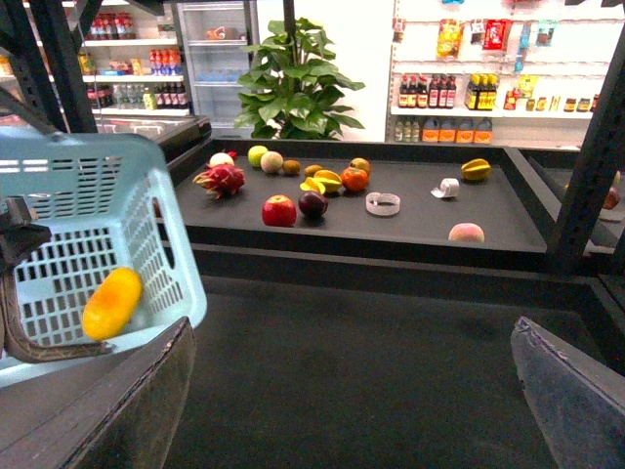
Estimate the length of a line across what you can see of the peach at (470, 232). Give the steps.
Real span ≈ 7.7 cm
Edges: (450, 231), (484, 233)
Span in pixels = √((484 - 450)² + (233 - 231)²) = 34 px
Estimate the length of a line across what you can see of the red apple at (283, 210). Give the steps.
Real span ≈ 8.9 cm
Edges: (262, 210), (296, 210)
Span in pixels = 296 - 262 = 34 px
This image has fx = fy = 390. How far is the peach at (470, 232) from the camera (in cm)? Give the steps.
Depth = focal length · real span / span in pixels = 390 · 7.7 / 34 = 88.3 cm
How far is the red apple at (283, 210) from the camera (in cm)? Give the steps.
Depth = focal length · real span / span in pixels = 390 · 8.9 / 34 = 102.1 cm
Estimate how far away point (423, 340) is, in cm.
69.1
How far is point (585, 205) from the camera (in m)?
0.693
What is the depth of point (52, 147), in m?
0.452
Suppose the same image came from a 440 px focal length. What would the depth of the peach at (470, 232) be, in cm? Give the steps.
Depth = focal length · real span / span in pixels = 440 · 7.7 / 34 = 99.6 cm
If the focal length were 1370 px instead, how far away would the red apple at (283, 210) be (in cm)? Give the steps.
Depth = focal length · real span / span in pixels = 1370 · 8.9 / 34 = 358.6 cm
